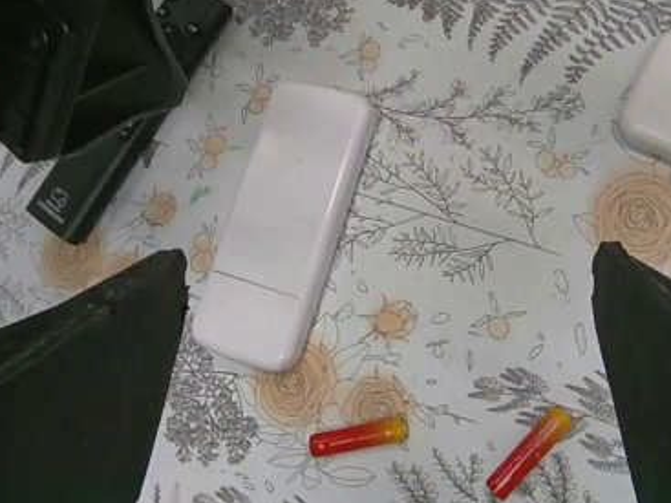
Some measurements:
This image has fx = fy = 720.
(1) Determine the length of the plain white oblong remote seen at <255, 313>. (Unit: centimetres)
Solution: 13.2
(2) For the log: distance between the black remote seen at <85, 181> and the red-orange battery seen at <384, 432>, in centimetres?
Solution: 20.3
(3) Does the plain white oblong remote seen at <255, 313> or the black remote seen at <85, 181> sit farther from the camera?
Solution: black remote
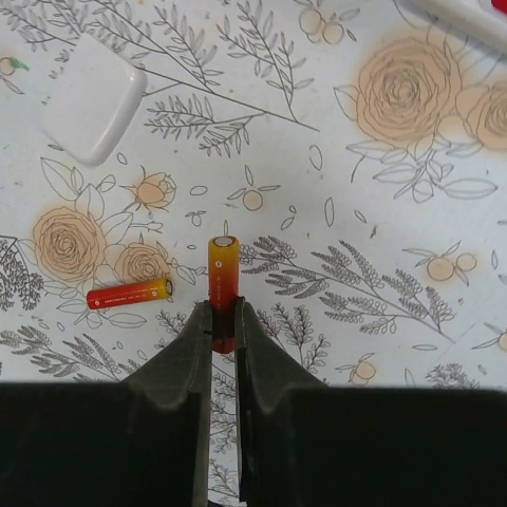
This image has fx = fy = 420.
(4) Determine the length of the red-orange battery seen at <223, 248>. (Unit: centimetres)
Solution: 4.1
